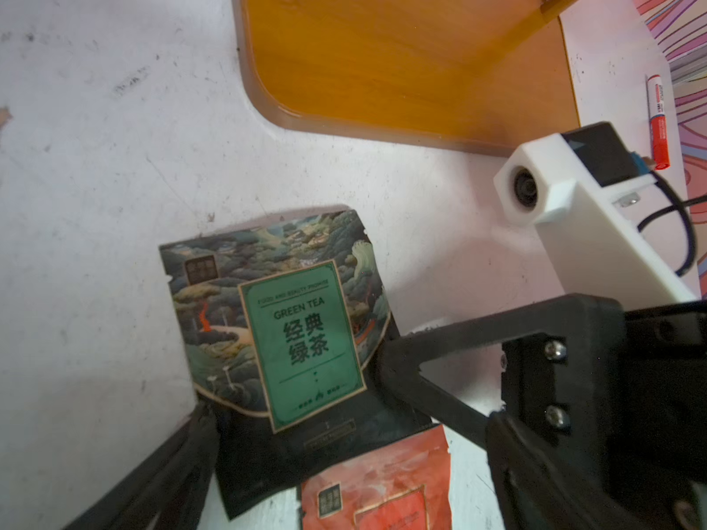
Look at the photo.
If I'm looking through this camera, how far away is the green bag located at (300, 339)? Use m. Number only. 0.110
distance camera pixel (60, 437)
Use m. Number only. 0.079
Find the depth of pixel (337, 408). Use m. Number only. 0.116
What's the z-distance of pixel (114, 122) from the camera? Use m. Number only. 0.091
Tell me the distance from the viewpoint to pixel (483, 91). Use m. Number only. 0.187
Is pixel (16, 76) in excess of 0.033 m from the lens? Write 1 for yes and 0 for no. 1
